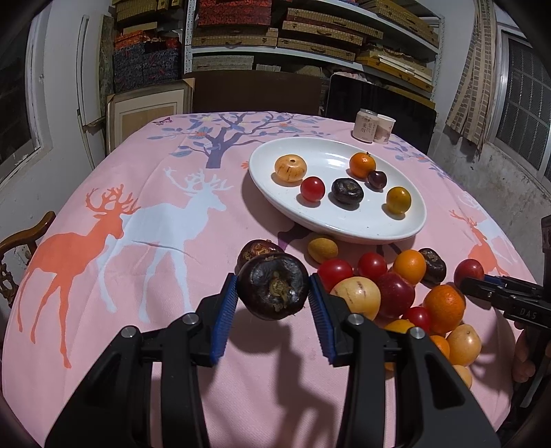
Let me know the depth of the spot at pixel <193, 242>. In inches, please. -> 7.6
From this vantage point, how far off is the spot at pixel <300, 367>, in inches? -> 4.8
What's the distance to the spot at pixel <401, 235> from the camera position, in inches? -> 7.3
